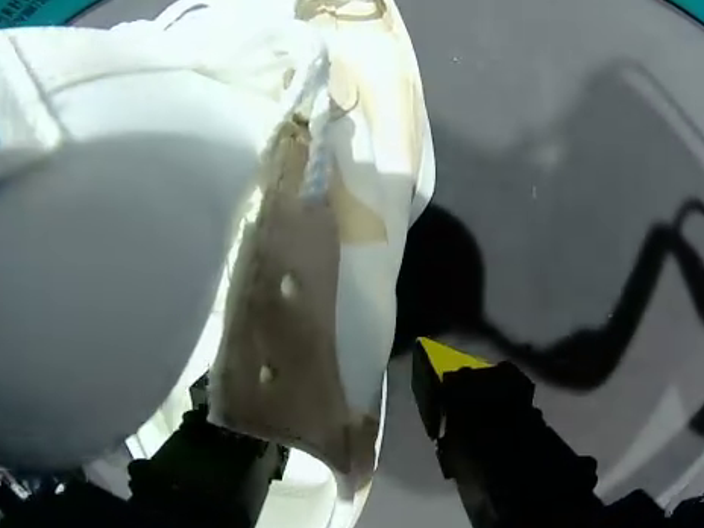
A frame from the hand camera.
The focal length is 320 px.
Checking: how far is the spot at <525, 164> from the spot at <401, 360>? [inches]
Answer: 4.6 in
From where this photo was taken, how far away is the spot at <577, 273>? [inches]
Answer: 5.5 in
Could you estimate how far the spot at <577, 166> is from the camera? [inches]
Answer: 5.3 in
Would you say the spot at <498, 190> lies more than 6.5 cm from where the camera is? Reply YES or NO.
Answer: YES
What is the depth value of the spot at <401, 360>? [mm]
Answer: 157 mm
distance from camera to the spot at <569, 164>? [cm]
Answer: 13.6 cm
